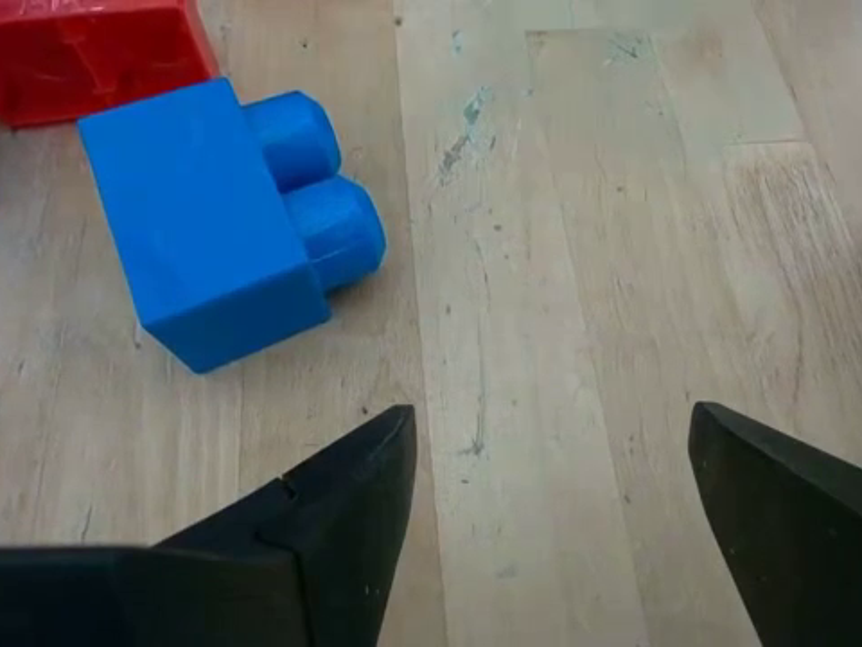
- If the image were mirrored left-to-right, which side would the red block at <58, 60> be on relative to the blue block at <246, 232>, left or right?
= right
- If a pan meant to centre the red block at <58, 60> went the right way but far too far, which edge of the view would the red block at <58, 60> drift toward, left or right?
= right
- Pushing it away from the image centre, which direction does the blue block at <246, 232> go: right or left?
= left
